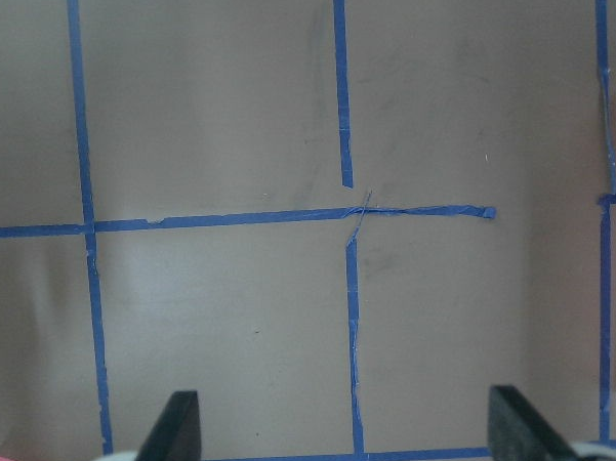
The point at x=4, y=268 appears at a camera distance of 44.6 centimetres.
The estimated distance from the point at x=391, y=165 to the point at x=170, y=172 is 20.3 centimetres.
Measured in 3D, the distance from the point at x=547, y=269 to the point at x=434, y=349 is 12.9 centimetres.
